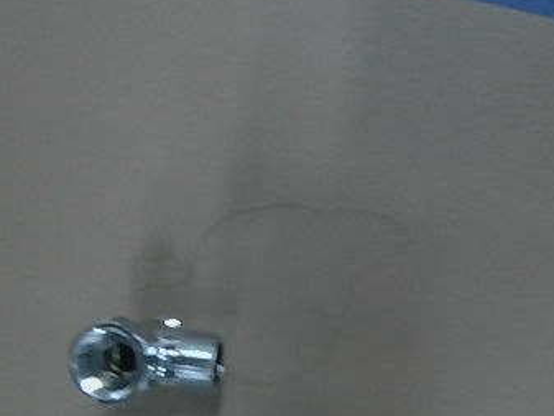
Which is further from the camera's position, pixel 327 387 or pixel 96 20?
pixel 96 20

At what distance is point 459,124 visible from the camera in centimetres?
27.8

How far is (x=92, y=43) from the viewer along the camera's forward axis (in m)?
0.301

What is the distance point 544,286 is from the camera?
0.270 metres

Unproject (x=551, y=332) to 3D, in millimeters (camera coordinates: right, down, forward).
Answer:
(101, 46, 269)

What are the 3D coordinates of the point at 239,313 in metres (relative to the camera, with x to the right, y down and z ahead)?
(-0.014, 0.040, 0.288)

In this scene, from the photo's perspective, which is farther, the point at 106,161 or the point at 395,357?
the point at 106,161

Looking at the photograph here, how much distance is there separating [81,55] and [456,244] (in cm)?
15.8

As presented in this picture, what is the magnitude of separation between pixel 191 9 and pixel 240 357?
132mm

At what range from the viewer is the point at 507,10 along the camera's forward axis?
0.277 metres

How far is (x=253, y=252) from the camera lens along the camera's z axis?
0.288 metres

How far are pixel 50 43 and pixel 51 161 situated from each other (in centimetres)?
4.5

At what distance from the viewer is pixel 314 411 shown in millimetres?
281

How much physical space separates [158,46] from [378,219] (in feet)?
0.345

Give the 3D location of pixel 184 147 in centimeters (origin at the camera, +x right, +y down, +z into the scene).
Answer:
(-3.4, -2.3, 29.4)

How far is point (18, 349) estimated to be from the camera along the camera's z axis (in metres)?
0.301

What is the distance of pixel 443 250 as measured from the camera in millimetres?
276

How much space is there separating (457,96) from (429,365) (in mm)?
100

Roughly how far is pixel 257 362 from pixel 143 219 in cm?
6.9

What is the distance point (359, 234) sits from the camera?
0.924 feet

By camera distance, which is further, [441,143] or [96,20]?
[96,20]
